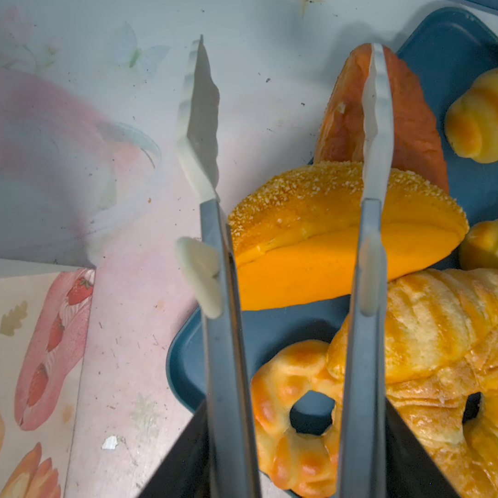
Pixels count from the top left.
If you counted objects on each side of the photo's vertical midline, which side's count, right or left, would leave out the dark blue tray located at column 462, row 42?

Left.

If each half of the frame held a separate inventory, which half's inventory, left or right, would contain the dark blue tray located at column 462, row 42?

Right.

